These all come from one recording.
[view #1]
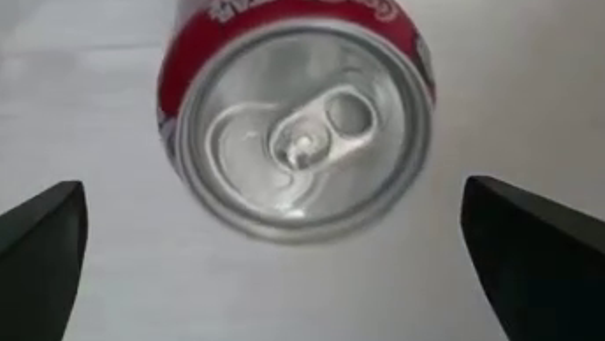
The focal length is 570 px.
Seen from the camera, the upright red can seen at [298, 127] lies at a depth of 13 cm.
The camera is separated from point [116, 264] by 28 cm.
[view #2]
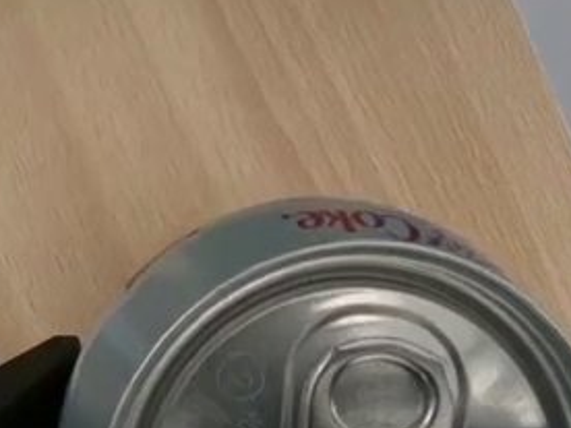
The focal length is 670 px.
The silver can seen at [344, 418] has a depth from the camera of 7 cm.
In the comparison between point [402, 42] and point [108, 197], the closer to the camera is point [108, 197].
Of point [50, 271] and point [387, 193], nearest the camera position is point [50, 271].
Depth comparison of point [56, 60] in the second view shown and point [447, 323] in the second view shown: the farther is point [56, 60] in the second view shown.
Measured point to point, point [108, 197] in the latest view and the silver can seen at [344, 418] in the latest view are 13 cm apart.
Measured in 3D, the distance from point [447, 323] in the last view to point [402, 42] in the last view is 16 cm.
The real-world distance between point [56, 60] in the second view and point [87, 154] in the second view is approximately 3 cm.
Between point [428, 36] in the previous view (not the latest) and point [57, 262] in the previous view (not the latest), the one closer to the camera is point [57, 262] in the previous view (not the latest).
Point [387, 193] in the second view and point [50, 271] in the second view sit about 11 cm from each other.
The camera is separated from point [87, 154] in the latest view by 19 cm.
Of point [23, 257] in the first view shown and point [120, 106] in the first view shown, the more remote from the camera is point [120, 106] in the first view shown.
